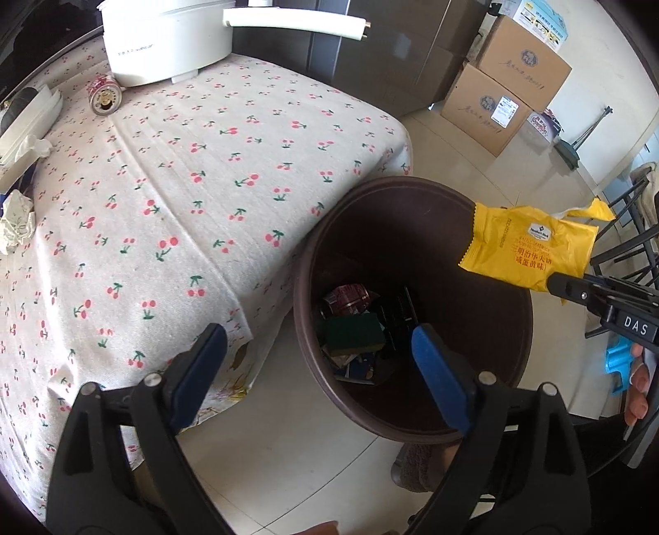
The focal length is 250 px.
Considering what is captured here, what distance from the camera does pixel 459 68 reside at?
74.9 centimetres

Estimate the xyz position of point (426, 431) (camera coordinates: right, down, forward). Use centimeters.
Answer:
(8.3, 13.3, 14.9)

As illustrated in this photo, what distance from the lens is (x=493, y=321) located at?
0.26 meters

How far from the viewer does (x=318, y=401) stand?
0.39 m

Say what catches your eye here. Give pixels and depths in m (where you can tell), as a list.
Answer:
- green sponge (355,334): 0.373 m
- can (348,296): 0.442 m
- white pot (164,37)
- dark brown trash bin (312,255): 0.189 m
- cherry-print cloth (173,197): 0.160 m

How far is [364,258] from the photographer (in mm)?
387

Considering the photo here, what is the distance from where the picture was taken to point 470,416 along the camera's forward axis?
56 mm

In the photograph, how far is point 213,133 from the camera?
0.20m

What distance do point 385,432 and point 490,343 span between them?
0.638 ft

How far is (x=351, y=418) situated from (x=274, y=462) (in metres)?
0.32

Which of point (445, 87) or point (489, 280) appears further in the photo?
point (445, 87)

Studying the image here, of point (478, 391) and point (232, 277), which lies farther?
point (232, 277)

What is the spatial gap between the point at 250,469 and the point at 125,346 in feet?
1.26

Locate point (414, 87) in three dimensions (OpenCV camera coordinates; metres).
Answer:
(0.306, -0.545, 0.629)

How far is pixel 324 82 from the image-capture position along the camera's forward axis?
0.40 metres

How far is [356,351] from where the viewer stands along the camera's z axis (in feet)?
1.22

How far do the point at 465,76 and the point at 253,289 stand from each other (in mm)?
1097

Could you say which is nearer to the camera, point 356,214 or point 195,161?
point 195,161
